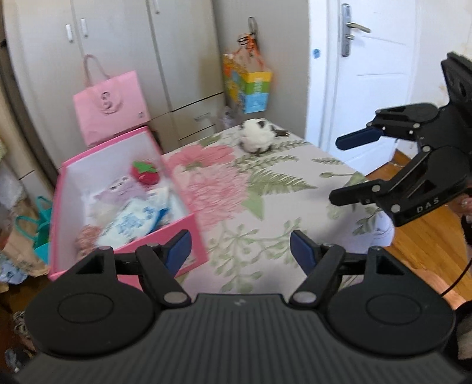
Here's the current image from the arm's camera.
Prompt: Depth-wise, which is further back, the wipes pack or the flowered cover?
Response: the flowered cover

Prompt: Planning a pinch grasp: is the white plush at column 259, row 136 narrower than the 0.14 metres finger gap?
Response: yes

Prompt: Say the depth of the purple plush at column 118, row 188.
Response: 0.387 metres

Prompt: Is the red strawberry toy nearer to the camera than the pink box, or the other way round?
Response: the pink box

